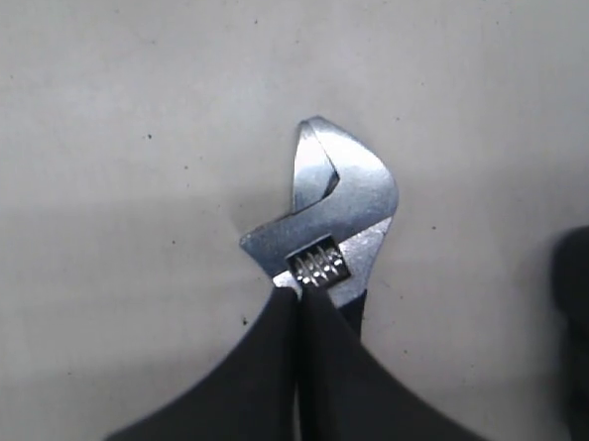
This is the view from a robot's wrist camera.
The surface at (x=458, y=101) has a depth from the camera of 156 mm.
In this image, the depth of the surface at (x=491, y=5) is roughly 154 mm.
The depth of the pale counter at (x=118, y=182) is 150 mm.
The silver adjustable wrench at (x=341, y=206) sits 155 mm from the camera.
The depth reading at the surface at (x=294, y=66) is 151 mm.
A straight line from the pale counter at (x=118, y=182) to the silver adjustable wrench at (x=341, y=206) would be 70 mm long.
